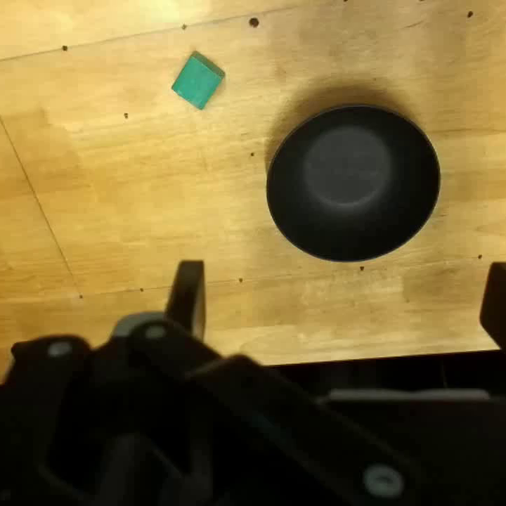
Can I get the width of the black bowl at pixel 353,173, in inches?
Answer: roughly 5.6in
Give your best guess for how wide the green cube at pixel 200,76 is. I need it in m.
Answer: I'd put it at 0.031m.
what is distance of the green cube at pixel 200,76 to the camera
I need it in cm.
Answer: About 42.1cm.
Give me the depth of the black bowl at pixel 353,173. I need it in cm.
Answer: Estimated at 46.3cm.
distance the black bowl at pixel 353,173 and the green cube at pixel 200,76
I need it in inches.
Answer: ~6.2in
